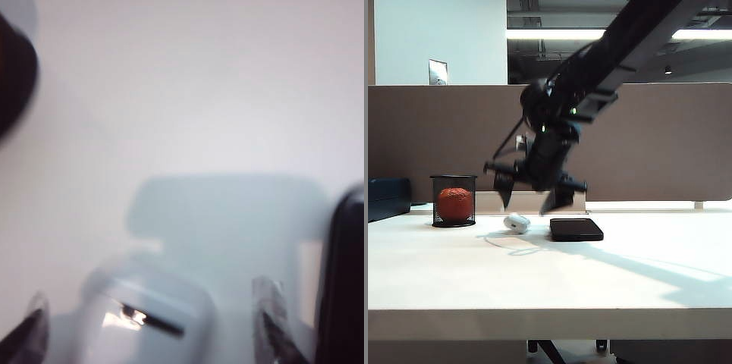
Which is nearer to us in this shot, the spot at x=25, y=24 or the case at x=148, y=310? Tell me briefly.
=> Should be the case at x=148, y=310.
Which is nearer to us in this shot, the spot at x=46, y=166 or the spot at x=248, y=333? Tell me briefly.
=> Should be the spot at x=248, y=333.
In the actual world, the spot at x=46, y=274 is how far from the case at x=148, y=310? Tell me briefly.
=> The distance is about 6.1 cm.
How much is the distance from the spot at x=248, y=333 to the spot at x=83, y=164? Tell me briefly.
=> It's about 10.8 cm.
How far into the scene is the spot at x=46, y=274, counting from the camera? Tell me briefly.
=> Maybe 15.9 cm.
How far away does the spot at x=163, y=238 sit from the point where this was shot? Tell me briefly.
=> It's roughly 15.1 cm from the lens.
